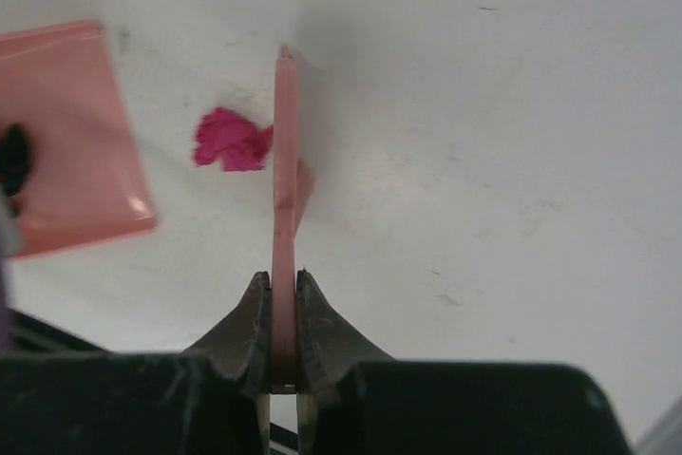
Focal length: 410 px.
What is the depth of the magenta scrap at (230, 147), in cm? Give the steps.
True size ≈ 3.9 cm
Edge pixels: (226, 171), (238, 113)
Apparent size = sqrt((238 - 226)^2 + (171 - 113)^2) = 59 px
Distance = focal length * true size / apparent size = 410 * 3.9 / 59 = 27.1 cm
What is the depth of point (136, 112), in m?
0.281
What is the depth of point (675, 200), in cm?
27.2
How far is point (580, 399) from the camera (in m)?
0.032
